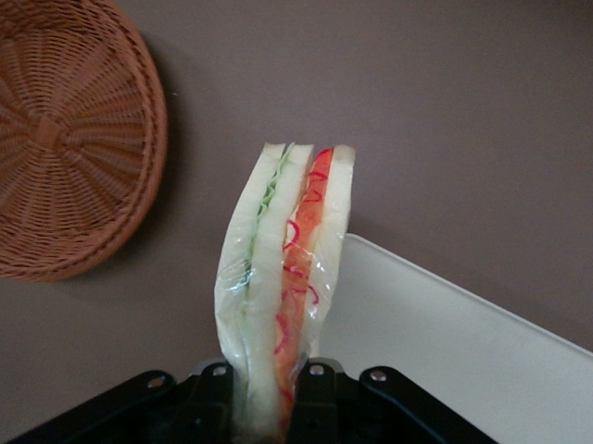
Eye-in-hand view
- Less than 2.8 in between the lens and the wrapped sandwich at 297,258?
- No
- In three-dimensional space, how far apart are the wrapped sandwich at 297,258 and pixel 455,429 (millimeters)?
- About 76 mm
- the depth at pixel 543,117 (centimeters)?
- About 33.3 cm
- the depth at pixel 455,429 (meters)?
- About 0.089 m
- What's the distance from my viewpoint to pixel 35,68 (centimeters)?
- About 36.7 cm
